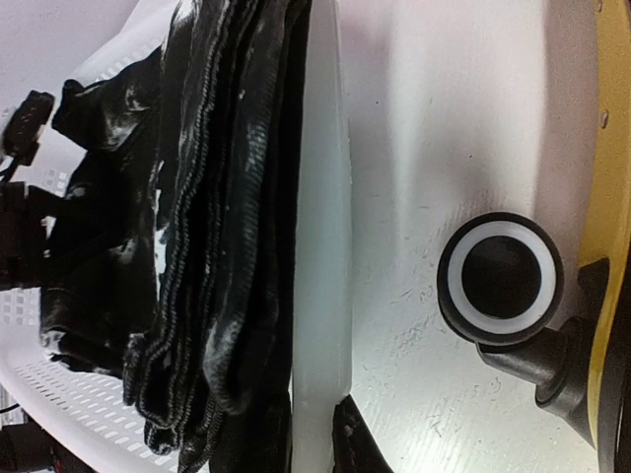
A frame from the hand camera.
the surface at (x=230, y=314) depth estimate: 7 centimetres
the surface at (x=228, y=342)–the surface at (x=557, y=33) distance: 27 centimetres
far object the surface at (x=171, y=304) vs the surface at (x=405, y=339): the surface at (x=405, y=339)
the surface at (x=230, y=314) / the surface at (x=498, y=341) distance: 10 centimetres
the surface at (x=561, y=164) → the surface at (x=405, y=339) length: 13 centimetres
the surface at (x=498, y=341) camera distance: 11 centimetres
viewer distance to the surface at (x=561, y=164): 15 centimetres
